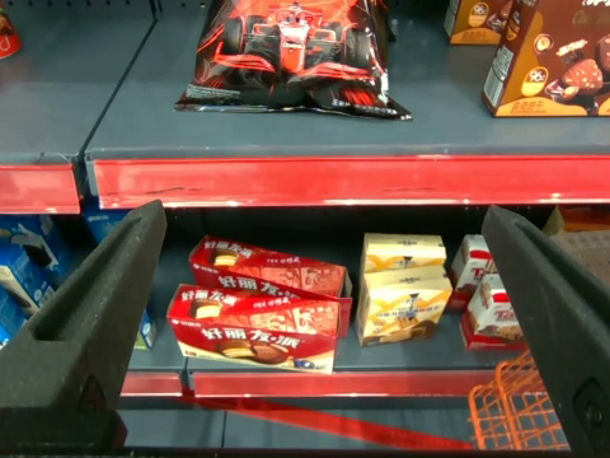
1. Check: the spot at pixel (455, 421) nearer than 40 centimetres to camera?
No
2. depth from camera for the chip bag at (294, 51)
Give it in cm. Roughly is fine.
About 34 centimetres
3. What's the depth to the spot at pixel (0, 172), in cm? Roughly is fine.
About 34 centimetres
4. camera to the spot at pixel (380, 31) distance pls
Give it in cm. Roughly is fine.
About 36 centimetres
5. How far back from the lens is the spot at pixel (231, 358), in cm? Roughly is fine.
About 66 centimetres
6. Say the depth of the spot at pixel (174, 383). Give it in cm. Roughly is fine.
About 66 centimetres
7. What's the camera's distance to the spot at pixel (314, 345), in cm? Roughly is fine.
About 62 centimetres
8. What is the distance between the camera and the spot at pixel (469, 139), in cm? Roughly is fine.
About 37 centimetres
